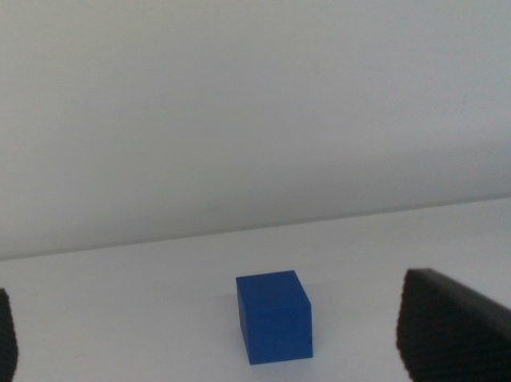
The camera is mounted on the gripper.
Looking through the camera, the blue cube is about 37.5 centimeters away.
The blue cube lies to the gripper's right.
